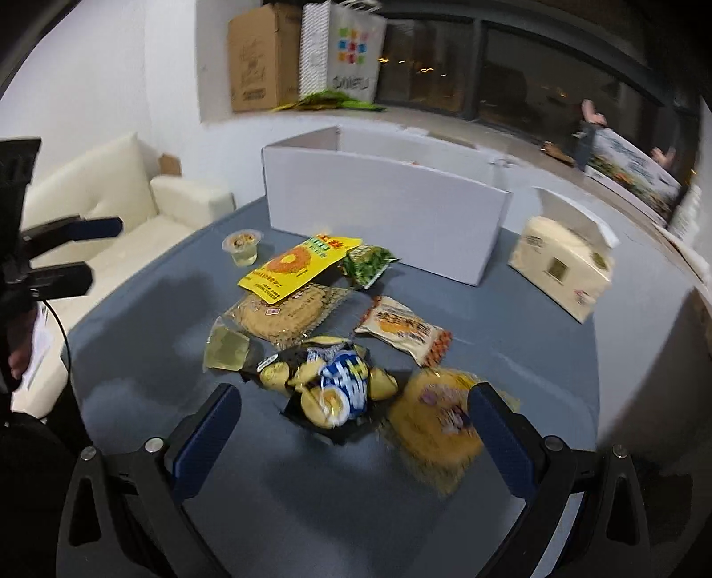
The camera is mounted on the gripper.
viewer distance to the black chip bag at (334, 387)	145 mm.
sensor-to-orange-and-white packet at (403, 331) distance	223 mm.
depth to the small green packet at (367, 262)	260 mm.
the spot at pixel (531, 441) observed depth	62 mm.
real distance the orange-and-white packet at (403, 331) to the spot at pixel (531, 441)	163 mm.
